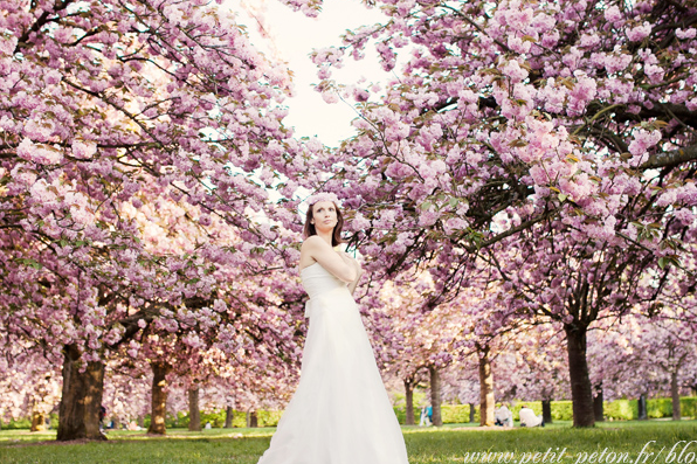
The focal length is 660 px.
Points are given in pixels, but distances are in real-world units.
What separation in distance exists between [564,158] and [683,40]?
4104 millimetres

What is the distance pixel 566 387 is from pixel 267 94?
31180 millimetres

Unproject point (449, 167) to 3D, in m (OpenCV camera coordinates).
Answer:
(1.00, -0.63, 6.56)

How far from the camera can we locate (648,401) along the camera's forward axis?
39093mm

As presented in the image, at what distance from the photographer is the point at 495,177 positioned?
6.99 m

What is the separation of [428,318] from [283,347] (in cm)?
1035

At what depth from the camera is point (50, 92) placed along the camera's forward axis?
251 inches

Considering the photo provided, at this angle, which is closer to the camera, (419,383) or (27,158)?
(27,158)

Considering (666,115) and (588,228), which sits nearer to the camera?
(588,228)

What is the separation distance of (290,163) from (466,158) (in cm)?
183

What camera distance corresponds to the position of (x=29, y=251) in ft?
35.1

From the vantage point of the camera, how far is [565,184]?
4.85m

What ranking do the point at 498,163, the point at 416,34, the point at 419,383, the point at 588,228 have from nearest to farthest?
the point at 588,228 < the point at 498,163 < the point at 416,34 < the point at 419,383

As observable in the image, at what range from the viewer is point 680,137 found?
8.47m

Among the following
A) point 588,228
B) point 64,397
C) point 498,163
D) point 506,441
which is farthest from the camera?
point 64,397

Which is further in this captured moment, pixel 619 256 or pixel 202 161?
pixel 619 256

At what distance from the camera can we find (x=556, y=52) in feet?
23.4

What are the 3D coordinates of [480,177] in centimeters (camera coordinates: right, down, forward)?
(130, -54, 660)

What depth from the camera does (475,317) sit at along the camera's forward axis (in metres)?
16.4

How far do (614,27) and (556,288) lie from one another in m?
4.55

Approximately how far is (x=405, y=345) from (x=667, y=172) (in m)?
17.3

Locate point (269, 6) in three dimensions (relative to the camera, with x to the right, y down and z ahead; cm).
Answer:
(-152, -433, 1271)

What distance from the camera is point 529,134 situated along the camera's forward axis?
485 cm
